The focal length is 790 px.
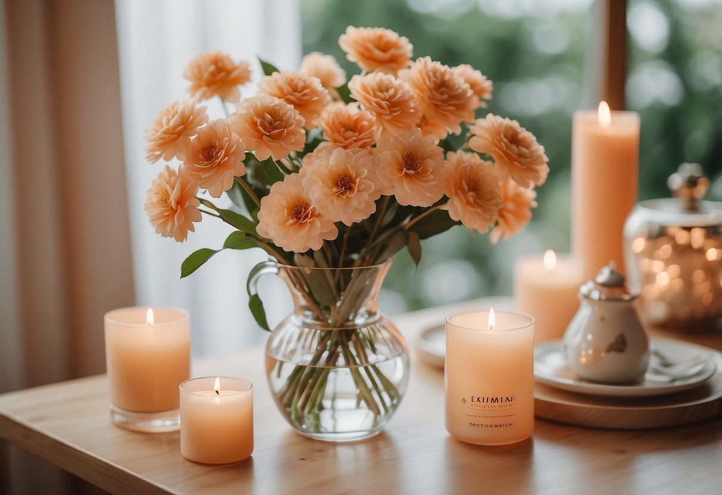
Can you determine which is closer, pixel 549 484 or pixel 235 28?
pixel 549 484

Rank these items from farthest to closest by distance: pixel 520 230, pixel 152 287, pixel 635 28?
pixel 635 28
pixel 152 287
pixel 520 230

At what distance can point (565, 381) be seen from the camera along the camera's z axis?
91 cm

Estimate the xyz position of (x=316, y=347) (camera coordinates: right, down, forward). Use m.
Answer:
(-0.05, 0.11, 0.83)

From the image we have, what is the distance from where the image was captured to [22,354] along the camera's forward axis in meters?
1.30

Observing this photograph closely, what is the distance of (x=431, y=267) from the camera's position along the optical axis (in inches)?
172

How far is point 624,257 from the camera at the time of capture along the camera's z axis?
1345 mm

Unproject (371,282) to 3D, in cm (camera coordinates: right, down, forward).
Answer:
(1, 4, 84)

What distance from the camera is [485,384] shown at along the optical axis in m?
0.80

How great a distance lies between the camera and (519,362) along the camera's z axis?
81 centimetres

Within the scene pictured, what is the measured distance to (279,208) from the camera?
0.73 metres

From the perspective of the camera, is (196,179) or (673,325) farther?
(673,325)

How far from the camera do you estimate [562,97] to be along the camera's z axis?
14.3 feet

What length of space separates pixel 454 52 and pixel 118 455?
386 cm

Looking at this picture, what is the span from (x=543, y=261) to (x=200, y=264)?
0.63 metres

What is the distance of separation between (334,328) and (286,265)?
0.08 m

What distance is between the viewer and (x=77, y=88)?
1.30 meters

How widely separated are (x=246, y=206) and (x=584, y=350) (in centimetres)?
43

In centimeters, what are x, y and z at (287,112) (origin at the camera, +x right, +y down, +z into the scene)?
(-7, -13, 73)

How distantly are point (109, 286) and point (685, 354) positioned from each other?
3.06ft

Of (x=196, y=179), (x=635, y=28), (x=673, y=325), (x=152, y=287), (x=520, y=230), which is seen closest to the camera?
(x=196, y=179)

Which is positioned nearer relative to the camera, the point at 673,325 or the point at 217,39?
the point at 673,325

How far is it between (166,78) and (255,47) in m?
0.23
